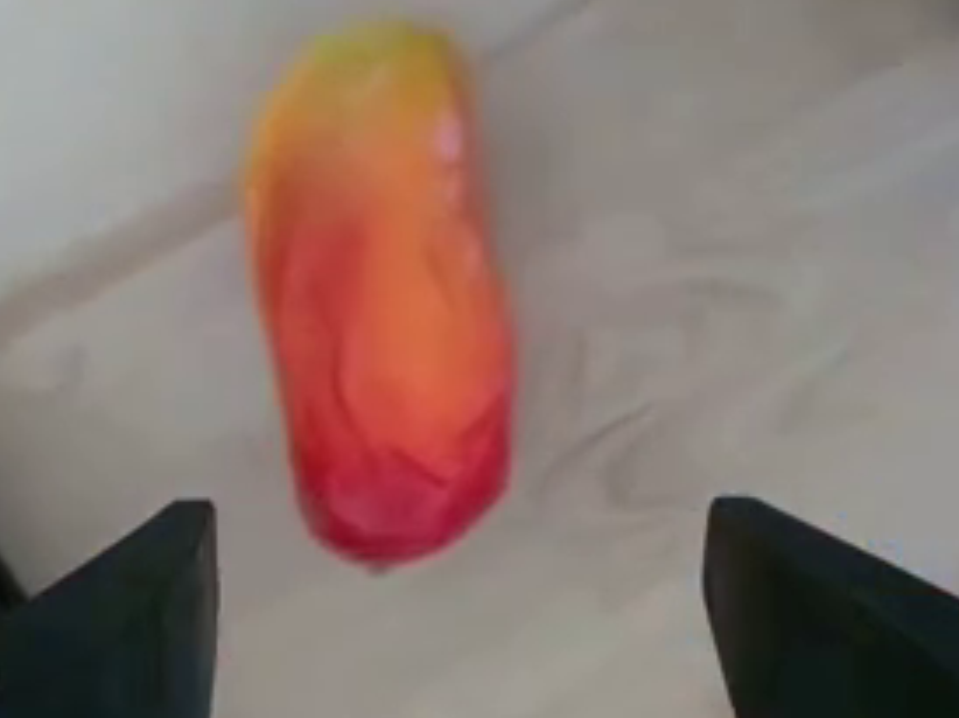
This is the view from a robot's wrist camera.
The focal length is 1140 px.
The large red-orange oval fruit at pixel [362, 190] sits 229 millimetres from the camera.
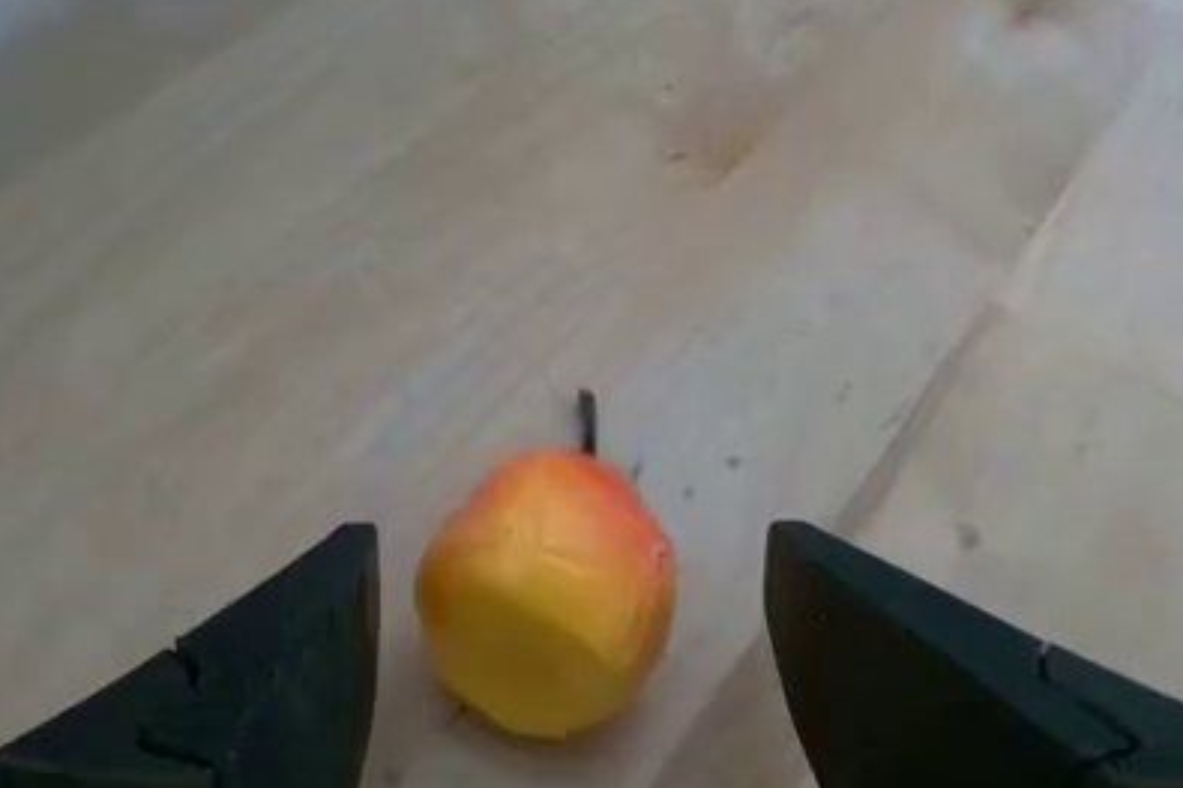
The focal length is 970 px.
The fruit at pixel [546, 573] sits 99 millimetres from the camera.
